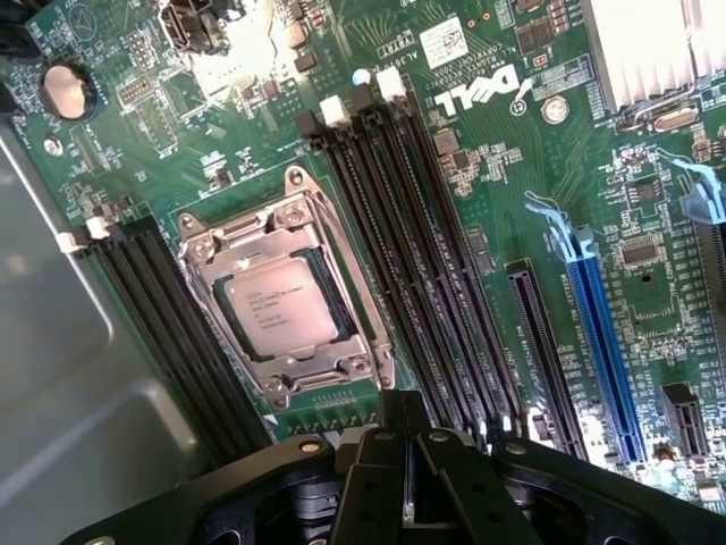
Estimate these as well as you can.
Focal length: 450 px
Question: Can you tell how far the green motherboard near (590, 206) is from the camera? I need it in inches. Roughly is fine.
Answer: 6 inches

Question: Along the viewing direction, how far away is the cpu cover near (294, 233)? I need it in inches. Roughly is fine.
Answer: 7 inches

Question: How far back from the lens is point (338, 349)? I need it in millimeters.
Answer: 187 millimeters

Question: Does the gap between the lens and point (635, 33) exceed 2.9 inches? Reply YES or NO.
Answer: YES

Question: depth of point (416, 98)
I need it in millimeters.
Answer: 150 millimeters

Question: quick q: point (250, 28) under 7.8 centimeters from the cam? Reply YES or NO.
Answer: NO

